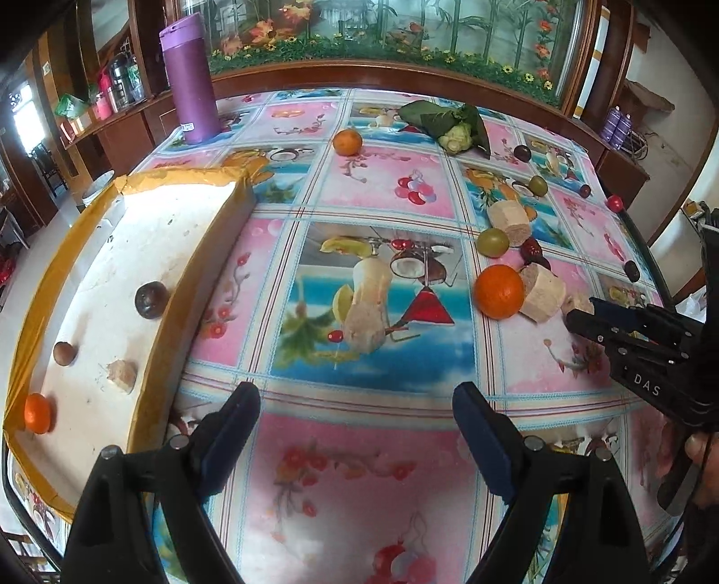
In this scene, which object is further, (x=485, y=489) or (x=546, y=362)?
(x=546, y=362)

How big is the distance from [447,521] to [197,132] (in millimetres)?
508

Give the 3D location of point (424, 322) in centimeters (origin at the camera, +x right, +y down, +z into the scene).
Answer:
(4.4, 0.8, 17.0)

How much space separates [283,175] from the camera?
250mm

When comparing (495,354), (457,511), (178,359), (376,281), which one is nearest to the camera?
(457,511)

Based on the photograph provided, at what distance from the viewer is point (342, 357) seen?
0.16m

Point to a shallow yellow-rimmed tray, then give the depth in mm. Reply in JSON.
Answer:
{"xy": [202, 269], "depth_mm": 152}

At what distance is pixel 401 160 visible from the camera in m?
0.27

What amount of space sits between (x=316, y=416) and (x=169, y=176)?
0.821 ft

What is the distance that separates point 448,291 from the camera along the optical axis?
0.598 feet

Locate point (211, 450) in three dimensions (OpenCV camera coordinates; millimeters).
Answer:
(-43, 42, 66)

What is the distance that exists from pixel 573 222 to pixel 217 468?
386 millimetres

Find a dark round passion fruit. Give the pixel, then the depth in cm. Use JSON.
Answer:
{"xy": [151, 300], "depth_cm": 14.9}

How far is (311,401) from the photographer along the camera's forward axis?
0.471ft

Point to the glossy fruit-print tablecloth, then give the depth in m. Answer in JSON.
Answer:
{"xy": [360, 472], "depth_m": 0.125}

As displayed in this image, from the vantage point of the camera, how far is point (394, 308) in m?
0.17

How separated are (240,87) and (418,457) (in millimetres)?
1370

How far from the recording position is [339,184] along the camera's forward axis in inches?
9.48

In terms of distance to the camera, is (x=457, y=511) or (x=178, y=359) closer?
(x=457, y=511)

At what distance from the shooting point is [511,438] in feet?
0.23

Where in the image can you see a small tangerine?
[38, 413]

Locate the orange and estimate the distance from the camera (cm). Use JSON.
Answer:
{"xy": [500, 291], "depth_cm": 15.2}
